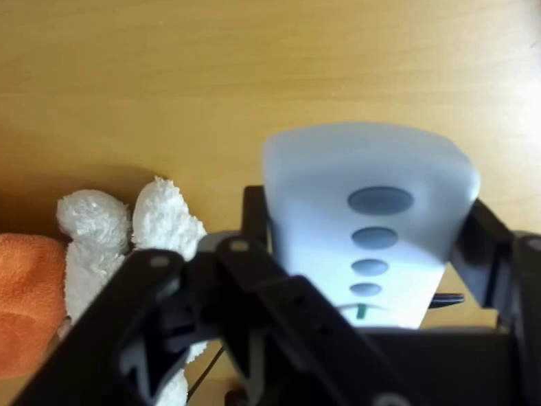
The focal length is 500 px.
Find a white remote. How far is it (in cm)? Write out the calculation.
Pixel: (369, 217)
Edge pixels: (272, 221), (460, 228)
Size in pixels = √((460 - 272)² + (228 - 221)²) = 188 px
True size ≈ 5.5 cm
Depth = focal length · true size / size in pixels = 500 · 5.5 / 188 = 14.6 cm
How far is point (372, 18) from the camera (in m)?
0.266
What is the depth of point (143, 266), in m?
0.112
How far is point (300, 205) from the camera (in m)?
0.141
